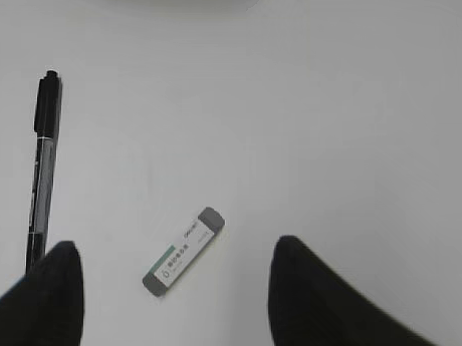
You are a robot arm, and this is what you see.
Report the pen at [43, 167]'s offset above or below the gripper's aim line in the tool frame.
Down 0.055m
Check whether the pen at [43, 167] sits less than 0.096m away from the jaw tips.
Nope
